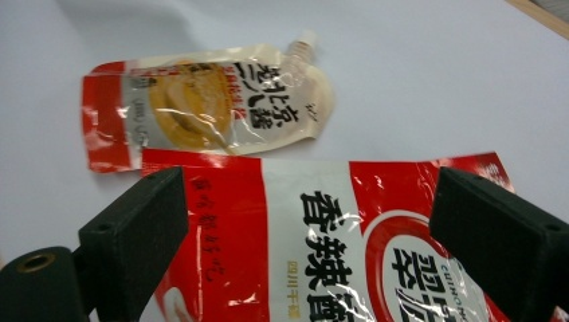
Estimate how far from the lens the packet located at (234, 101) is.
189 millimeters

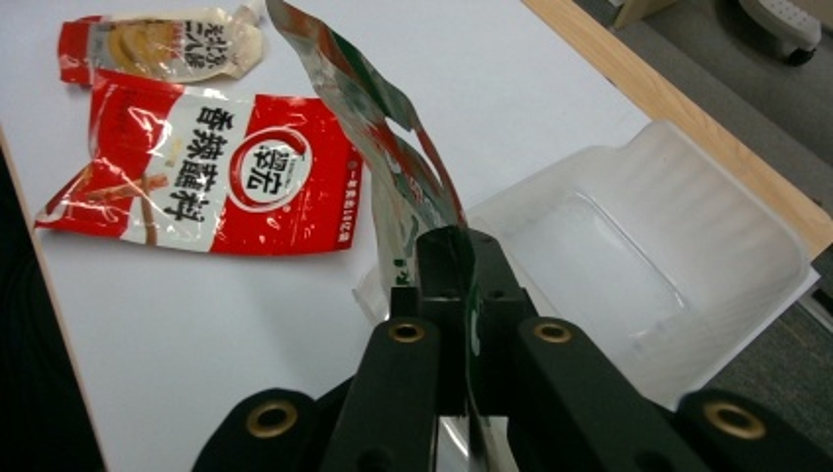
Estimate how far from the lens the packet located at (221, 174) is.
326 millimeters

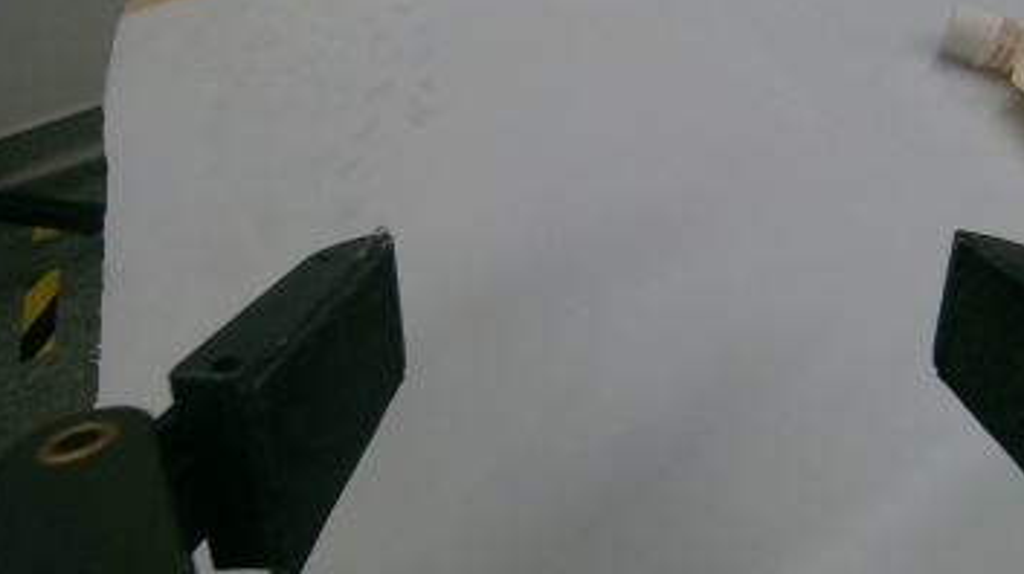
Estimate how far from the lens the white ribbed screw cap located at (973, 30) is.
236 millimeters

